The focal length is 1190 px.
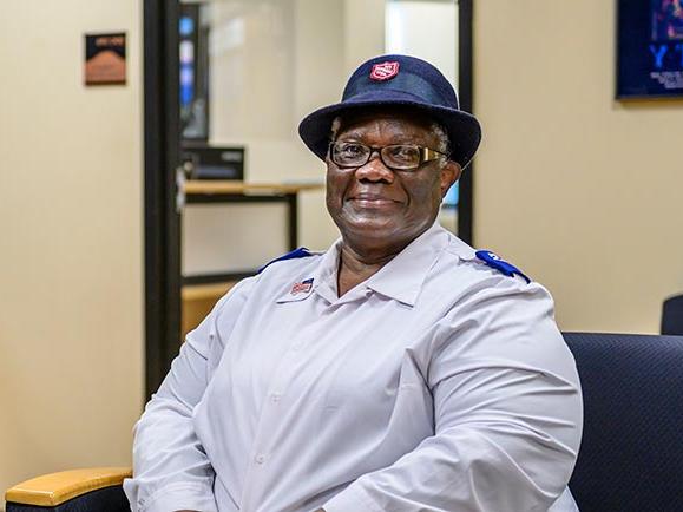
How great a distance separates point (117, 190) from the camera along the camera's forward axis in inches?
149

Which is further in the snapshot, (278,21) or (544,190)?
(278,21)

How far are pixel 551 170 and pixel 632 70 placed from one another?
0.34m

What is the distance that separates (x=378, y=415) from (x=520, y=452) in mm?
224

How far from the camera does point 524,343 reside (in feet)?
5.63

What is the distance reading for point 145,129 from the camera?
372cm

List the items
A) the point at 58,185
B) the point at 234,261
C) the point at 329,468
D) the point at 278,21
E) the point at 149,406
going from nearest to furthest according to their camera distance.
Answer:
the point at 329,468
the point at 149,406
the point at 58,185
the point at 234,261
the point at 278,21

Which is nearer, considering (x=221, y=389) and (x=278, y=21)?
(x=221, y=389)

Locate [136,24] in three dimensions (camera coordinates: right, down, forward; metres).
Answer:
(-0.64, -0.72, 3.72)

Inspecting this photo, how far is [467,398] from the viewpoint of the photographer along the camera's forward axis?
169cm

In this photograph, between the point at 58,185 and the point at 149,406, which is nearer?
the point at 149,406

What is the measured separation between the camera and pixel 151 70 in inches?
146

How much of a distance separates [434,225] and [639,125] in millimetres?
1372

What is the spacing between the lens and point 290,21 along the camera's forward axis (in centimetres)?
693

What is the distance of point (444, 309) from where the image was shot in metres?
1.78

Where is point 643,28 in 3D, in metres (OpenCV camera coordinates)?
(0.79, -0.59, 3.13)

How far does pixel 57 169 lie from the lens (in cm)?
386

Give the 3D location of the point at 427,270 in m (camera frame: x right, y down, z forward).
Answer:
(0.14, 0.02, 1.88)

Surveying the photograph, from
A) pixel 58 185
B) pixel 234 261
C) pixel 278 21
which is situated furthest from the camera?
pixel 278 21

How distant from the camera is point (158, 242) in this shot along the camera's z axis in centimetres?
374

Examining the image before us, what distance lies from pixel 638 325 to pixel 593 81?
66 centimetres

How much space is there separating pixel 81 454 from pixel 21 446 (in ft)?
0.77

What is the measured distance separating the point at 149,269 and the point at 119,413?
48cm
